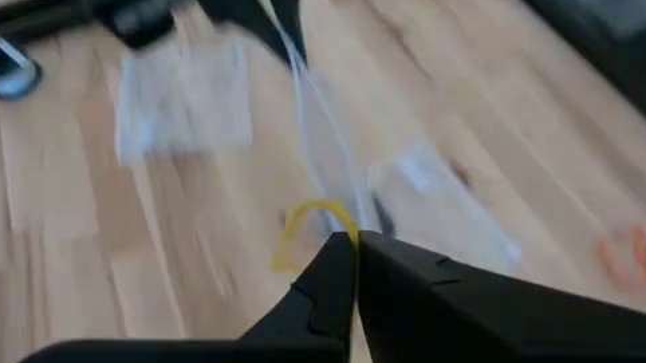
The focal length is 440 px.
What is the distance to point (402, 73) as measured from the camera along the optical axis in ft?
1.718

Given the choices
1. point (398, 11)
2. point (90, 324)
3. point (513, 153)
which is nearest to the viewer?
point (90, 324)

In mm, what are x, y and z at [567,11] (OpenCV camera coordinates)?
(306, -213, 546)

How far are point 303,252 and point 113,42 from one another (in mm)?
385

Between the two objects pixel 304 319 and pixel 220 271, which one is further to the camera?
pixel 220 271

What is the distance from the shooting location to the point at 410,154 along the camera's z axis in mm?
469

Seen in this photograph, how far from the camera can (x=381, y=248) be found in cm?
9.1

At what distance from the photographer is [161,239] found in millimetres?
426

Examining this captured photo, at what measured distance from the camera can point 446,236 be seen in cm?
42.5

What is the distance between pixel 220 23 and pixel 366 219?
242 mm

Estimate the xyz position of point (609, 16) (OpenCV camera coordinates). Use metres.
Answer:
(1.032, -0.596, 1.575)

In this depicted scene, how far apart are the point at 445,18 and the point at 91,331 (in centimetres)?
53.9

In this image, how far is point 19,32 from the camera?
0.550 m

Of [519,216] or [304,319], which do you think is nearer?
[304,319]

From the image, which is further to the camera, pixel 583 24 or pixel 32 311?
pixel 583 24

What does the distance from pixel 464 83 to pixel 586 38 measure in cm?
16.2

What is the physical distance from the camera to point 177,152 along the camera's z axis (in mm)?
473

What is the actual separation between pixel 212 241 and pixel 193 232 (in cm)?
2.2

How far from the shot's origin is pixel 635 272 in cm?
40.5

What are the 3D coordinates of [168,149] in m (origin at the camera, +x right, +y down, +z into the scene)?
(-0.172, -0.036, 0.475)

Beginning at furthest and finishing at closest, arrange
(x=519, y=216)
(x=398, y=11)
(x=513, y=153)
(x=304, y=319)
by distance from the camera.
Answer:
1. (x=398, y=11)
2. (x=513, y=153)
3. (x=519, y=216)
4. (x=304, y=319)

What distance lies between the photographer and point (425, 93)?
1.668ft

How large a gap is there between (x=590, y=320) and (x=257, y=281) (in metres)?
0.372
